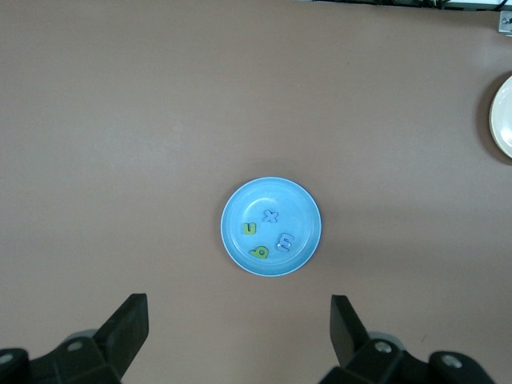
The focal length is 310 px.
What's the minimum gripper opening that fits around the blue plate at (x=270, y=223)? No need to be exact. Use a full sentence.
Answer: Width-wise, the blue plate at (x=270, y=223) comes in at 20 cm.
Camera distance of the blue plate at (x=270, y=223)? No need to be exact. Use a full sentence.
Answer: The distance between the lens and the blue plate at (x=270, y=223) is 64 cm.
